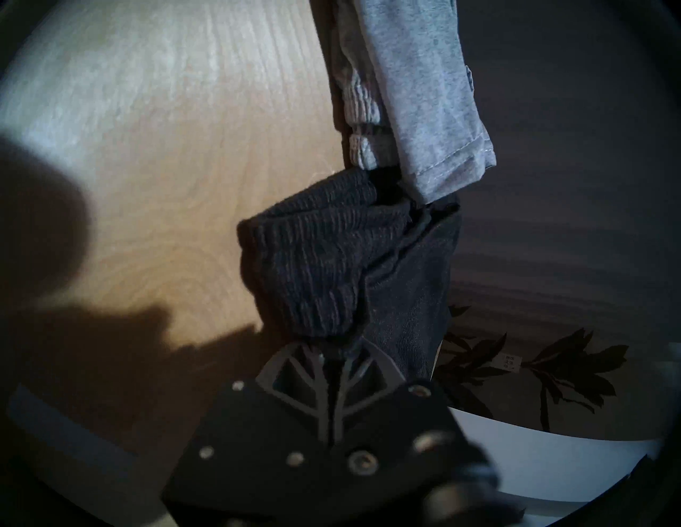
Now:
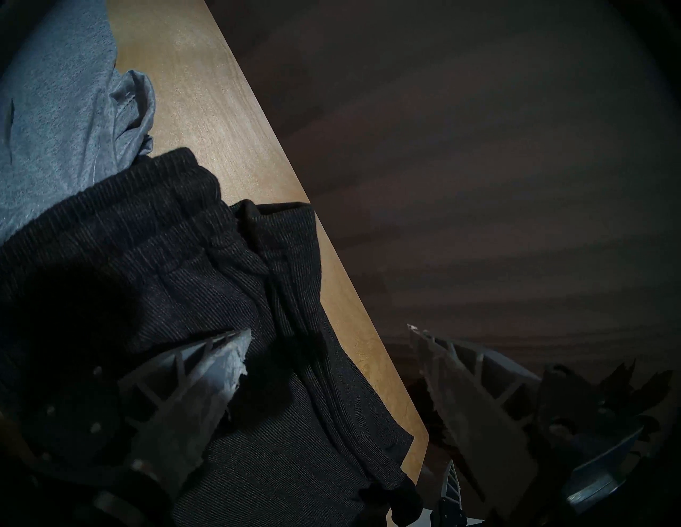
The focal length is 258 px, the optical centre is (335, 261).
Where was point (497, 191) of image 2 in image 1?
[524, 169]
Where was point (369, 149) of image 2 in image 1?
hidden
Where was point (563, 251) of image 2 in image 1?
[557, 226]
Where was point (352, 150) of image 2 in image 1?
hidden
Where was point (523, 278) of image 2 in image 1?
[522, 241]
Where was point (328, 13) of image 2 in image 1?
out of view
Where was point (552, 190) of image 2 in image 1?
[562, 179]
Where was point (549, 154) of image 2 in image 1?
[568, 152]
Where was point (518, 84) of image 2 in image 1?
[561, 96]
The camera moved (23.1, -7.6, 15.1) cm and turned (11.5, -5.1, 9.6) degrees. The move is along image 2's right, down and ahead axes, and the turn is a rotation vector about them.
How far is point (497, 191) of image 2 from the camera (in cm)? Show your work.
Match in image 1: (524, 169)
Lens distortion: too large to triangulate
Depth ≈ 63.7 cm
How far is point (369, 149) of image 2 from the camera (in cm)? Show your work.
Match in image 1: hidden, so can't triangulate
Depth ≈ 72.7 cm
